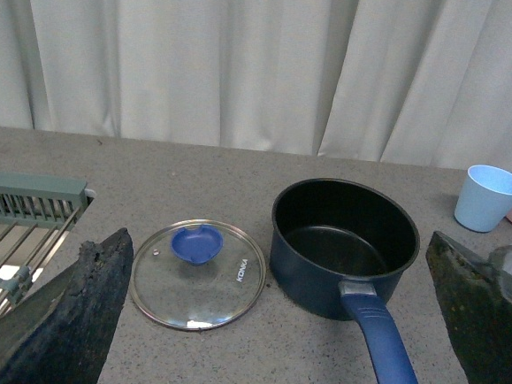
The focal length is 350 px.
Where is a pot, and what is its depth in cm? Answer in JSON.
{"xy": [346, 242], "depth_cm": 50.2}
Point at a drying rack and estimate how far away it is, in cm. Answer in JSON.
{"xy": [19, 216], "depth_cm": 62.1}
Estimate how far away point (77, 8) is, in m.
0.595
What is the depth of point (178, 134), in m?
0.714
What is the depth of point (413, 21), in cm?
58.3
